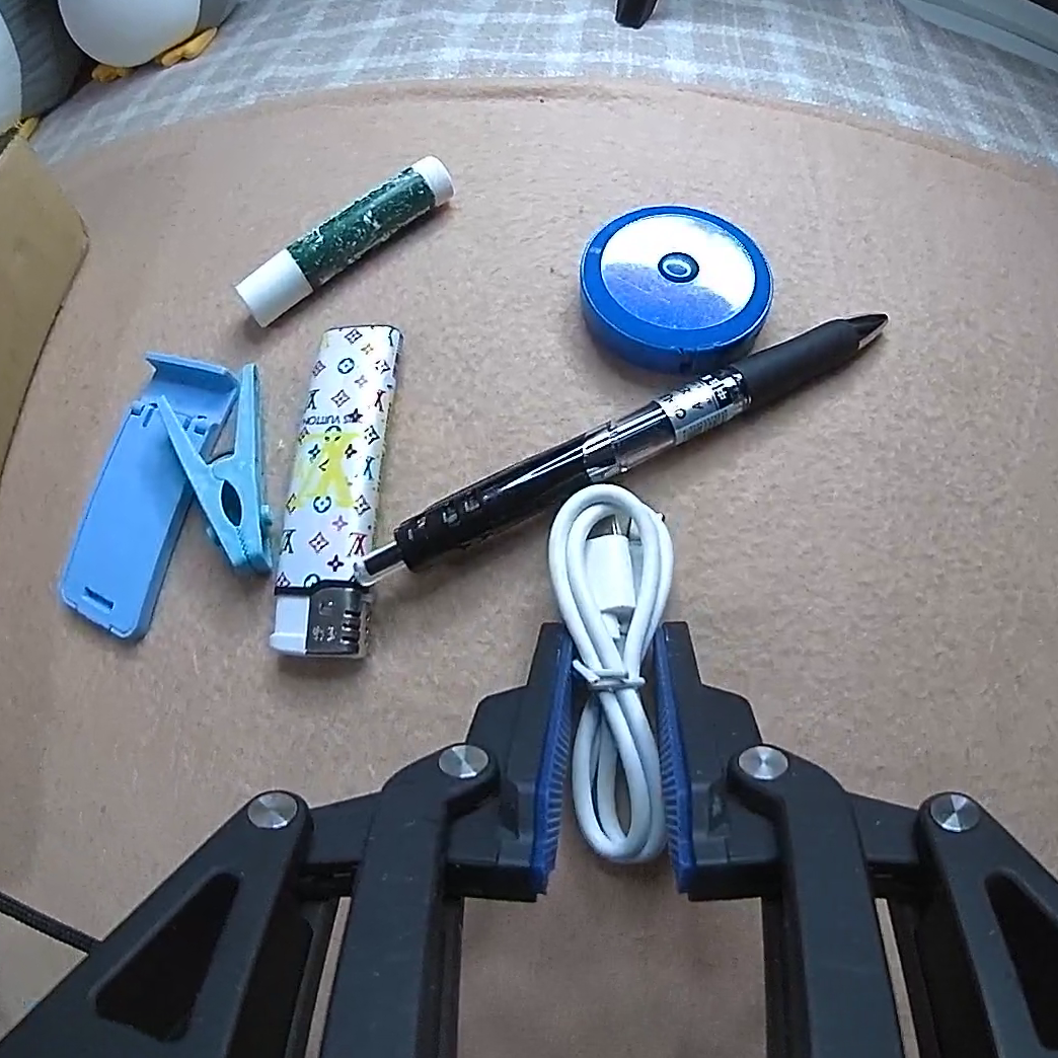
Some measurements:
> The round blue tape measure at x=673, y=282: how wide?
about 1.9 inches
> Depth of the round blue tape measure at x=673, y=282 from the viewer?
about 5.9 inches
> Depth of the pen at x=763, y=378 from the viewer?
about 5.7 inches
